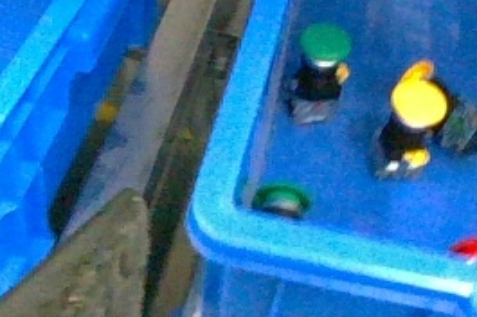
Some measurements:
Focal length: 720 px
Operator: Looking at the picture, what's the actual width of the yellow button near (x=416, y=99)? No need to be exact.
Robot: Something like 4 cm.
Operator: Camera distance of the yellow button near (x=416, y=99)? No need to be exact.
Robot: 51 cm from the camera.
